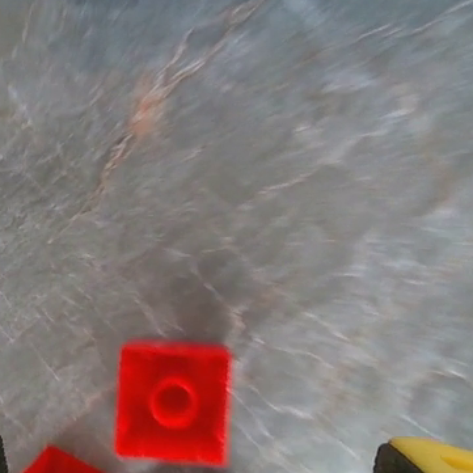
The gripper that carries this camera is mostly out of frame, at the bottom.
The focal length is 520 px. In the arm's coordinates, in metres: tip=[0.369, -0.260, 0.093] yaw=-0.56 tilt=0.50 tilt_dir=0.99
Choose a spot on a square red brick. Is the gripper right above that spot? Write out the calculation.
Square red brick: at (174, 402)
Spot straight below the gripper: (191, 401)
Offset right in the picture ≈ -0.004 m
Offset up in the picture ≈ 0.000 m
Picture right, in the arm's axes = (cos(yaw), sin(yaw)) = (cos(-0.56), sin(-0.56)) = (0.847, -0.531)
Picture up, in the arm's axes = (-sin(yaw), cos(yaw)) = (0.531, 0.847)
Move = offset right · picture right + offset up · picture up = -0.004 · (0.847, -0.531) + 0.000 · (0.531, 0.847) = (-0.003, 0.002) m
Goal = tip + move = (0.369, -0.260) + (-0.003, 0.002) = (0.366, -0.258) m
Distance to move = √((-0.003)² + 0.002²) = 0.004 m
Lined up (within 0.02 m)? 0.004 < 0.02, so yes
